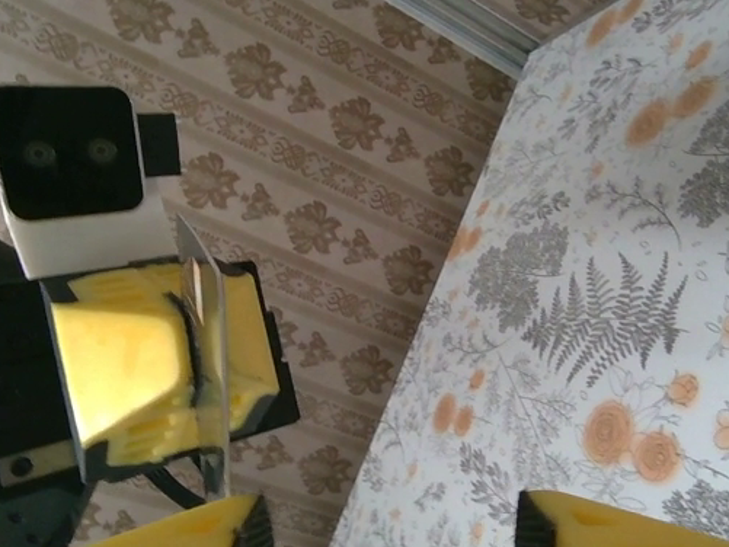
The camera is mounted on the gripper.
(1) distance camera pixel column 626, row 362
A rough figure will do.
Solution: ~14 inches
(2) Is pixel column 181, row 300 or is pixel column 626, row 207 the farther one from the camera?
Solution: Pixel column 626, row 207
(3) I want to know how far pixel column 367, row 418 is from pixel column 728, row 365. A rough figure will do.
Solution: ~20 inches
(4) Need depth of pixel column 499, row 121 from the camera. A rough figure will do.
Solution: ~30 inches
(5) how far is it pixel column 499, row 121 to pixel column 181, row 300
A rough figure will do.
Solution: ~28 inches
(6) Which sits further from the lens, pixel column 728, row 365 or pixel column 48, row 394?
Solution: Pixel column 728, row 365
(7) Tell me how far into the scene pixel column 367, row 418 sits, measured from the camera. A rough figure will do.
Solution: ~29 inches
